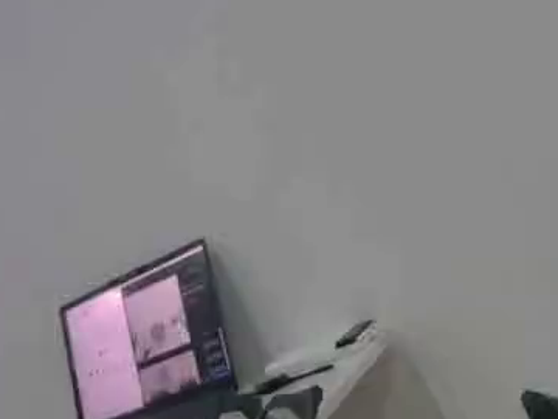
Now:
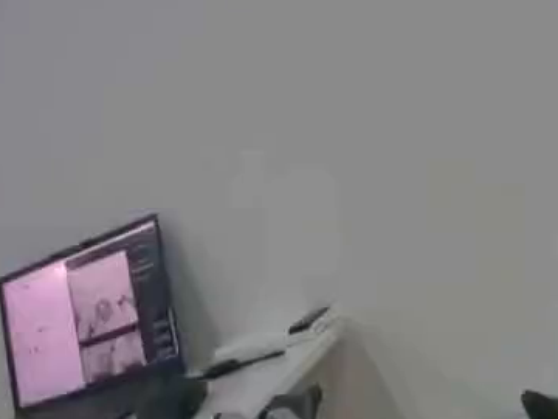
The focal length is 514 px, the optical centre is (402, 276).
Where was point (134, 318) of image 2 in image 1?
[187, 339]
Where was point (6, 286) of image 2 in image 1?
[69, 312]
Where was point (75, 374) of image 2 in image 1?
[134, 394]
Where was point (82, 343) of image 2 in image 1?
[140, 364]
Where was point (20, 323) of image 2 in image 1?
[83, 347]
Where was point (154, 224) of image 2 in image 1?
[202, 247]
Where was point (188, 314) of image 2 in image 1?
[237, 332]
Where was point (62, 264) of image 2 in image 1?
[119, 290]
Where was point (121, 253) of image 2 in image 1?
[173, 277]
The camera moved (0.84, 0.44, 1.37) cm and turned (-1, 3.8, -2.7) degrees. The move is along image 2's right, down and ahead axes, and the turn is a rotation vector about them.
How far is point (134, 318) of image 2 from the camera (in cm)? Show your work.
Same point in image 1: (187, 339)
Lens distortion: small
Corrected for the turn = (187, 339) rotated by (1, -3.8, 2.7) degrees = (144, 320)
Parallax in x = 144 - 134 = 10 px
Pixels from centre = 144 - 402 = -258 px
Depth = (focal length · move right - pixels from centre · move ahead) / parallax = (514 · 0.84 - (-258) · 1.37) / 10 = (431.76 - (-353.46)) / 10 = 785.22 / 10 = 78.5 cm
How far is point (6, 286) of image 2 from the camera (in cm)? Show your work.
Same point in image 1: (69, 312)
Lens distortion: small
Corrected for the turn = (69, 312) rotated by (1, -3.8, 2.7) degrees = (17, 287)
Parallax in x = 17 - 6 = 11 px
Pixels from centre = 17 - 402 = -385 px
Depth = (focal length · move right - pixels from centre · move ahead) / parallax = (514 · 0.84 - (-385) · 1.37) / 11 = (431.76 - (-527.45)) / 11 = 959.21 / 11 = 87.2 cm
